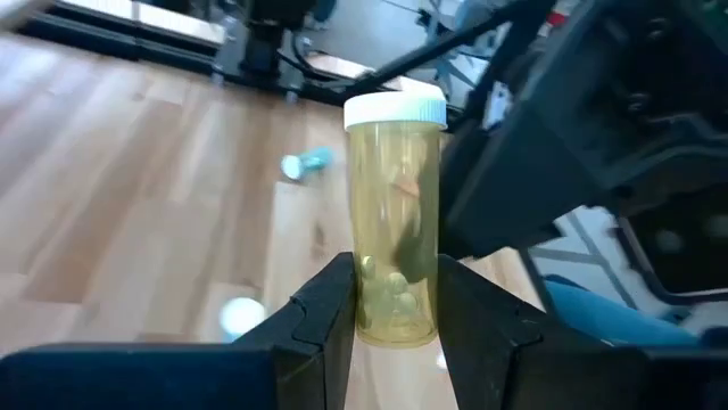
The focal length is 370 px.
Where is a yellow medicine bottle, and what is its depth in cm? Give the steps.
Location: (395, 121)
Endpoints: (395, 92), (395, 346)
Size in the image = 346 − 92 = 254 px
Physical size ≈ 6.3 cm
Depth = focal length × physical size ÷ size in the image = 370 × 6.3 ÷ 254 = 9.2 cm
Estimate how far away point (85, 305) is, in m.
0.27
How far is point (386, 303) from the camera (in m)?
0.09
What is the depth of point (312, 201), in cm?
42.4
